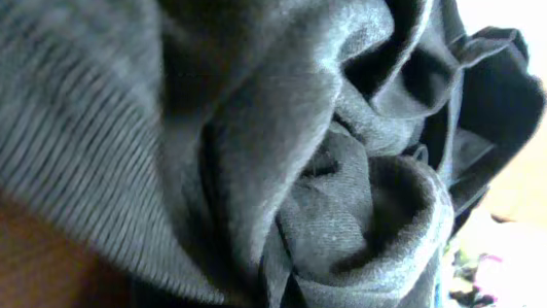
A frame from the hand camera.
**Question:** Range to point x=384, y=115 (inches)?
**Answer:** 4.5 inches.

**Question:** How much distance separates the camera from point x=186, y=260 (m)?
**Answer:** 0.077 meters.

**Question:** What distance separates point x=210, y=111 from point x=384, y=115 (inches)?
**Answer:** 2.5 inches.

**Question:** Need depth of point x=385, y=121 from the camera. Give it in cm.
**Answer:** 11.8 centimeters.

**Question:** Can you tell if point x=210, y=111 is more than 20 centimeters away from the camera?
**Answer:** No.

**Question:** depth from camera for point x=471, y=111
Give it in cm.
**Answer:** 20.2 centimeters.

